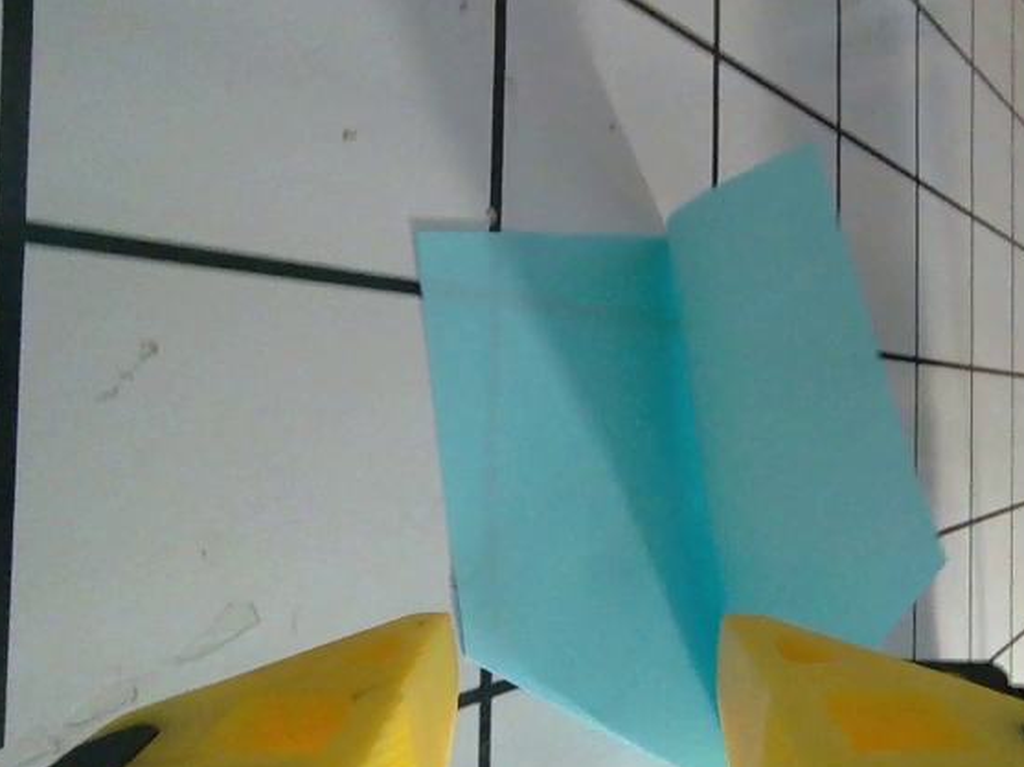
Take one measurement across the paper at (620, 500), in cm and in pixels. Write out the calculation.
True span: about 12.7 cm
Endpoints: (451, 537), (904, 439)
Apparent span = sqrt((904 - 451)^2 + (537 - 439)^2) = 463 px
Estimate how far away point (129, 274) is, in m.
0.13
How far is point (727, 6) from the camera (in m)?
0.27
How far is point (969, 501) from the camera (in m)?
0.47
